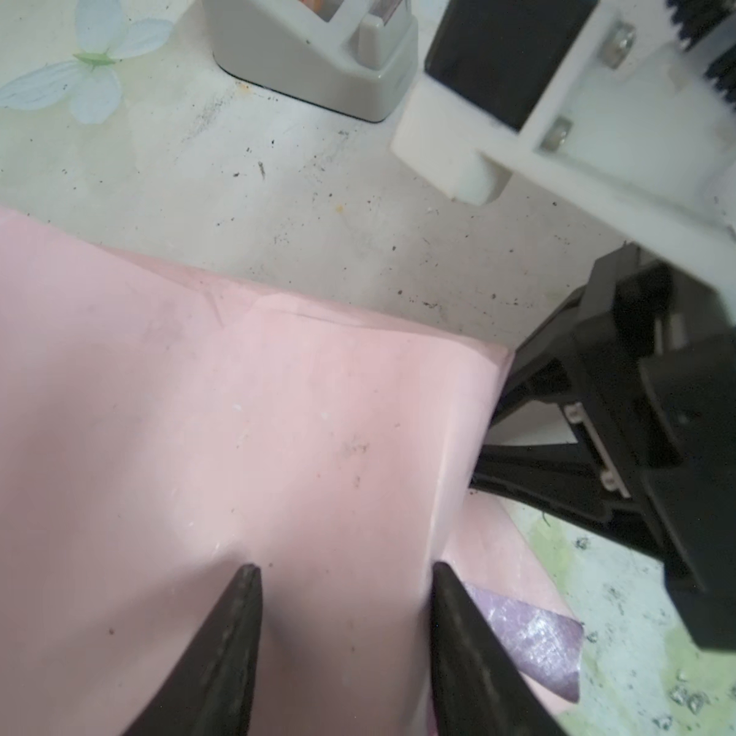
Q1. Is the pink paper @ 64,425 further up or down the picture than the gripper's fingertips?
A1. up

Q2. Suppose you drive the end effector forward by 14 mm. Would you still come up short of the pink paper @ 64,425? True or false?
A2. true

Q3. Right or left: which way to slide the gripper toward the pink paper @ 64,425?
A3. left

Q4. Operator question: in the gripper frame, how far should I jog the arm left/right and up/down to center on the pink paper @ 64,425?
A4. left 74 mm / up 22 mm

